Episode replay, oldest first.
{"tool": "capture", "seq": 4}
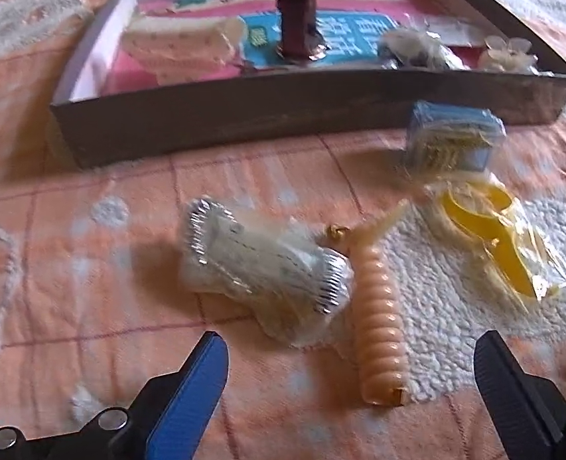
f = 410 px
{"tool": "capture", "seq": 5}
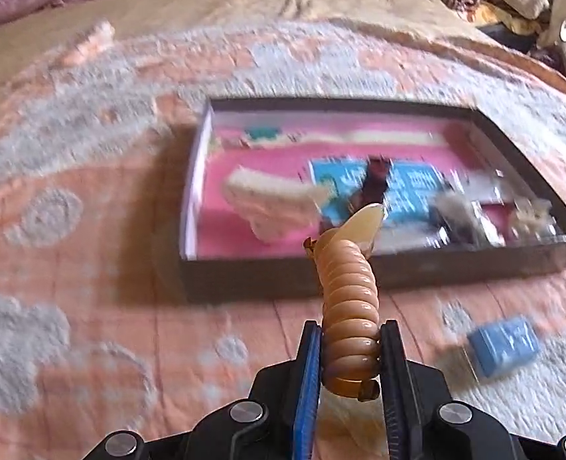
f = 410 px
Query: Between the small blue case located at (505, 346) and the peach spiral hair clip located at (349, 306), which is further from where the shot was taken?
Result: That's the small blue case.
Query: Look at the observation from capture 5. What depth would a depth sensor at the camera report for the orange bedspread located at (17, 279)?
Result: The camera is 26.2 centimetres from the orange bedspread located at (17, 279).
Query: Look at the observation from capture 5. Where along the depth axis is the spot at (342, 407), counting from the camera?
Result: I'd say 19.9 centimetres.
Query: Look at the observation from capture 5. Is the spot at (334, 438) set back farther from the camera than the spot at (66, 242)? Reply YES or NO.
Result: NO.
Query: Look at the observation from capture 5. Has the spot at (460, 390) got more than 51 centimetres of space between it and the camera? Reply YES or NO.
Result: NO.
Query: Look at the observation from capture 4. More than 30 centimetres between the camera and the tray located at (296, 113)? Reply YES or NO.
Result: NO.
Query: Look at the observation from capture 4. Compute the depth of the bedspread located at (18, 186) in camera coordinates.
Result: 18.8 centimetres from the camera.
